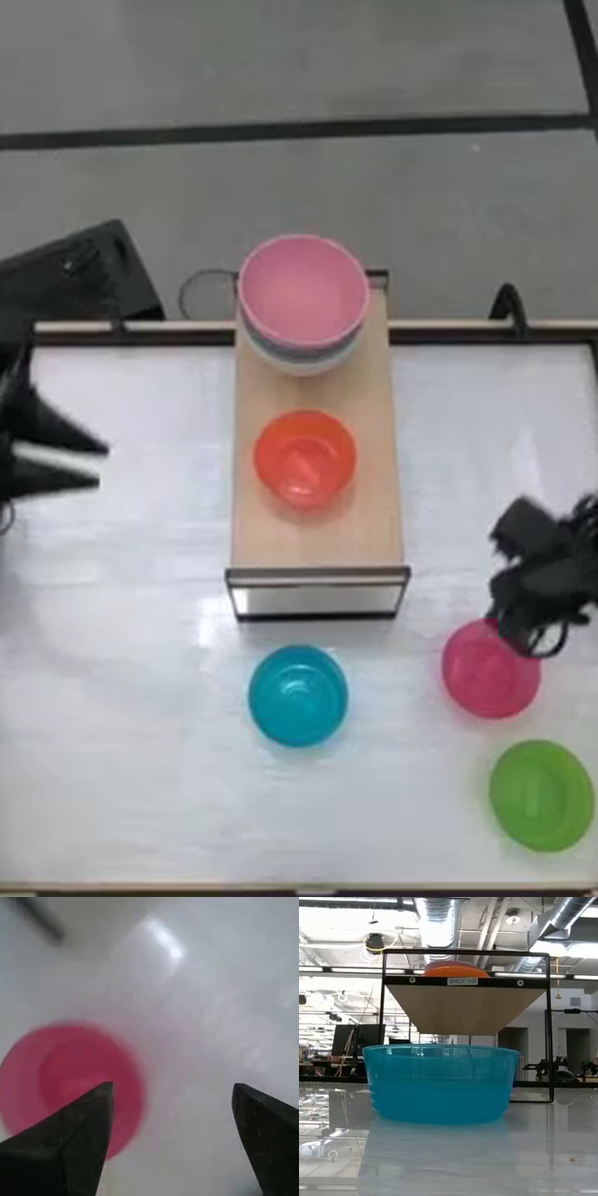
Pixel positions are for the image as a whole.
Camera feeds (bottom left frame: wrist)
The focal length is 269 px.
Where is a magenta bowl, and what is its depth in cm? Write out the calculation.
Position in the image: (67, 1084)
Opposite edges: (1, 1066), (143, 1103)
Span in the image = sqrt((143 - 1)**2 + (1103 - 1066)**2) = 147 px
Real span ~ 14.0 cm
Distance from the camera = focal length * real span / span in the image = 269 * 14.0 / 147 = 25.6 cm
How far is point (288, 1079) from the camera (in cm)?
25.8
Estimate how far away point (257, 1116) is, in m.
0.084
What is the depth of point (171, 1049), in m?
0.254
